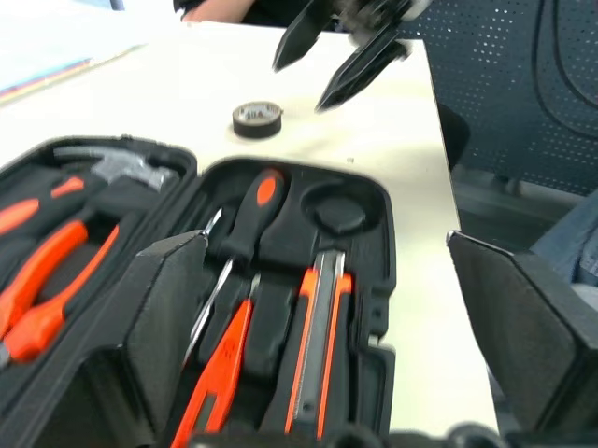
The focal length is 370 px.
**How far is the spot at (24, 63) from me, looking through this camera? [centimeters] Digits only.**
47.1

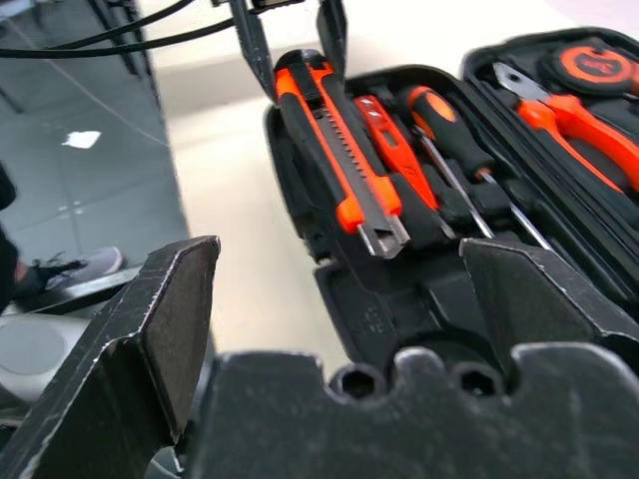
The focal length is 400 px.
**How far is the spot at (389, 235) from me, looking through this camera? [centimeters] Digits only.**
18.6

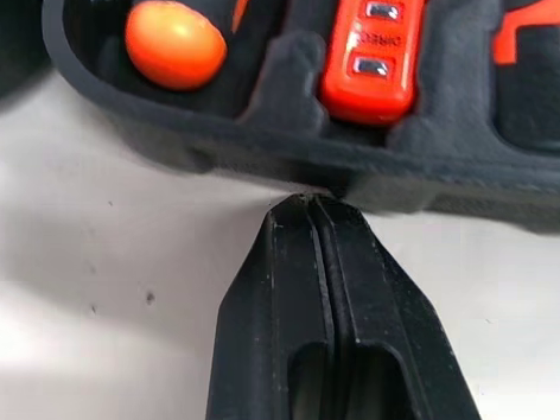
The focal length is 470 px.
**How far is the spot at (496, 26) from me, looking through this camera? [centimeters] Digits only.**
8.9

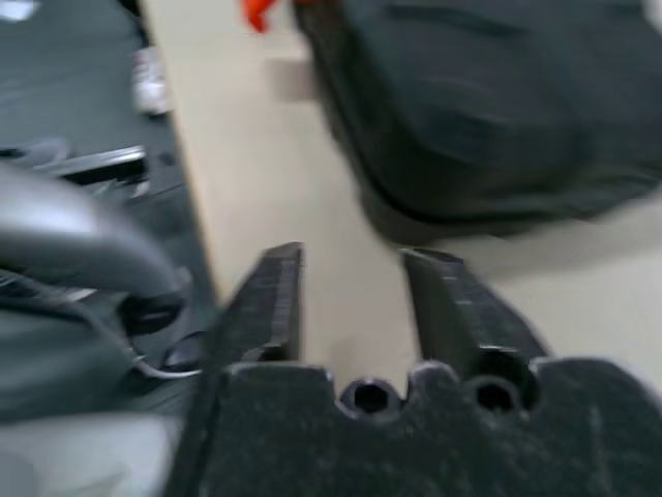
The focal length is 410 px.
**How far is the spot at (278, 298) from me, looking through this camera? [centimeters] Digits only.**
8.2

